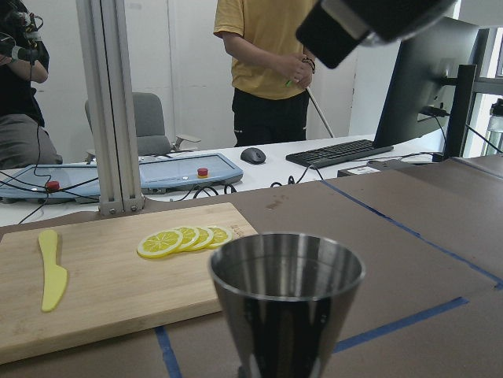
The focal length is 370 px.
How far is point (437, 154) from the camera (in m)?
1.232
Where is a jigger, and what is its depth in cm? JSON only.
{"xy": [287, 287], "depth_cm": 14.4}
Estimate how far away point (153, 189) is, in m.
0.953
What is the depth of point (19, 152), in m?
1.215
